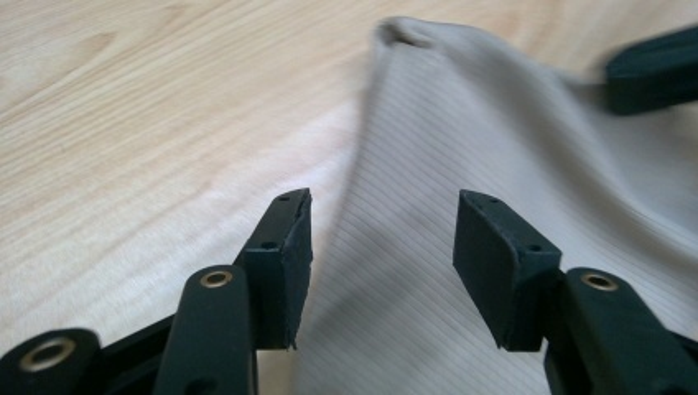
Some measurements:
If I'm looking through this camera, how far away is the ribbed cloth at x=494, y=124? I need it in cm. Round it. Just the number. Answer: 16
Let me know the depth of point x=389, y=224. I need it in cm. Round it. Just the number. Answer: 13
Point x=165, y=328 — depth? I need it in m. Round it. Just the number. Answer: 0.07
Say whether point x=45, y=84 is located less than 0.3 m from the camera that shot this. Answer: Yes.
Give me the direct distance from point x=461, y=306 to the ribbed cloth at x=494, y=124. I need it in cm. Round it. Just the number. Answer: 8
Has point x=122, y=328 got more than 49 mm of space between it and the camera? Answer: Yes.
